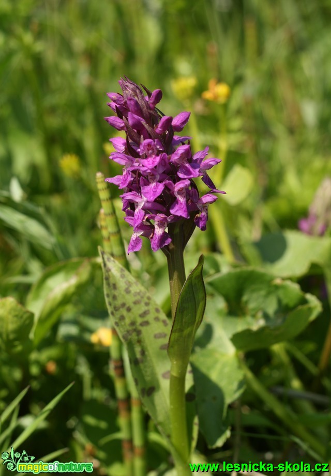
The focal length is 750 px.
need distance the purple flower petal at (160, 233) to the segmented horsetail stalk at (115, 349)
(A) 60mm
(B) 91mm
B
Tell me the actual length of the broad green leaf at (143, 342).
(A) 56mm
(B) 89mm
B
Straight-line distance, the broad green leaf at (143, 342) to the green leaf blade at (187, 320)?
(A) 11mm
(B) 39mm
(C) 21mm
B
Let's figure out how wide the broad green leaf at (143, 342) is.
(A) 43mm
(B) 19mm
(C) 29mm
(D) 66mm
B
how long the purple flower petal at (160, 233) is, in millimetres?
14mm
